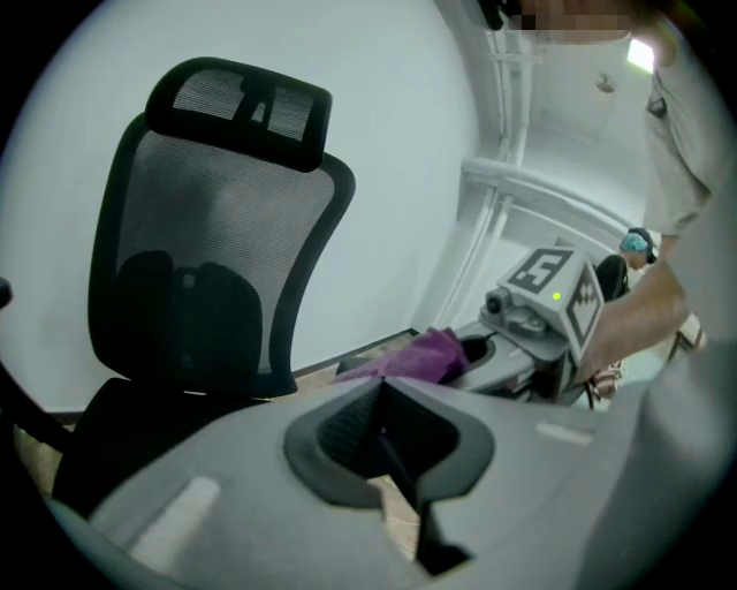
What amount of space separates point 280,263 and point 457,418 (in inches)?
13.81

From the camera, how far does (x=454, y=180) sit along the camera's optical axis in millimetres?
1768

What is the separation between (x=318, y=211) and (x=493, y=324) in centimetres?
35.9

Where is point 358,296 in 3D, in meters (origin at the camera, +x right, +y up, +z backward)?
(-0.138, -0.031, -1.298)

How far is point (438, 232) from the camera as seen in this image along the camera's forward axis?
1.939m

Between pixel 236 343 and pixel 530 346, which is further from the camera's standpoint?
pixel 236 343

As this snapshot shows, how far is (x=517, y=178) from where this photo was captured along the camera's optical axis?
1.490 m

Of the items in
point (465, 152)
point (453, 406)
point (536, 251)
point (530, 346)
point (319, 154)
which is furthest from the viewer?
point (465, 152)

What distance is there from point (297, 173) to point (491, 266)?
260.0 cm

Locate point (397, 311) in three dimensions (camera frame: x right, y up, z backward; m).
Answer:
(0.231, -0.214, -1.927)

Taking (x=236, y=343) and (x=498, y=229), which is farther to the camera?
(x=498, y=229)

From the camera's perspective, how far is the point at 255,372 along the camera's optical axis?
0.995 ft

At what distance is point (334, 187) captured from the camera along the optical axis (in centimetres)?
33.8

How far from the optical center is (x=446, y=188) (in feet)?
5.581

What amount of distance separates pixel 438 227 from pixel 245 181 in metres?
1.972

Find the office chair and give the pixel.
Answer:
(196, 266)

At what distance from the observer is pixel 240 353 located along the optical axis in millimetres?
281

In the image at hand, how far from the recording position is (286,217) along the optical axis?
303 mm
